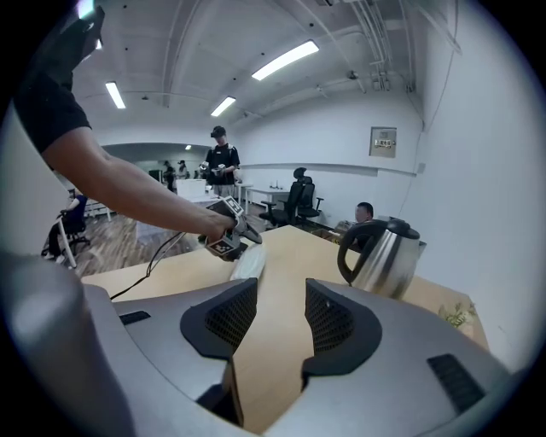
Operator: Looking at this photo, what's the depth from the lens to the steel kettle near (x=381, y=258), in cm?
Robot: 24.7 centimeters.
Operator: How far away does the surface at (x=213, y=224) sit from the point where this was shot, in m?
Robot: 0.278 meters.
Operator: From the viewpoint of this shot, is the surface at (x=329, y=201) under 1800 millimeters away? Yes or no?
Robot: No.
